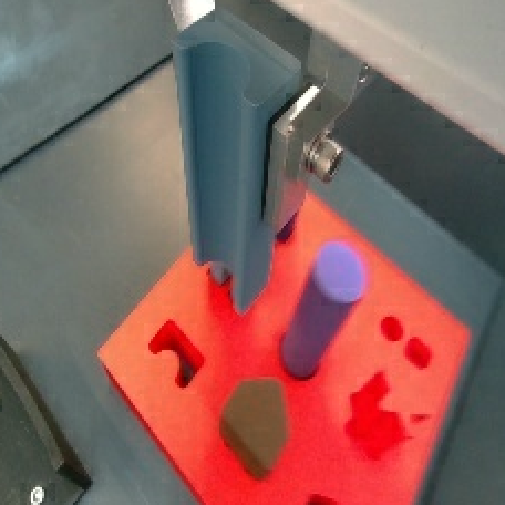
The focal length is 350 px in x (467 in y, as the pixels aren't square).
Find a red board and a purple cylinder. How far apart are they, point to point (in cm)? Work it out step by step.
Red board: pixel (366, 428), depth ≈ 24.5 cm
Purple cylinder: pixel (337, 280), depth ≈ 20.4 cm
Offset across the image ≈ 9.1 cm
Depth offset = 24.5 - 20.4 = 4.1 cm
Straight-line distance = sqrt(offset across the image^2 + depth offset^2) = sqrt(9.1^2 + 4.1^2) = 10.0 cm
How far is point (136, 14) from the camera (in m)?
0.498
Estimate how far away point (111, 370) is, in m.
0.271
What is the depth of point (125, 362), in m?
0.275
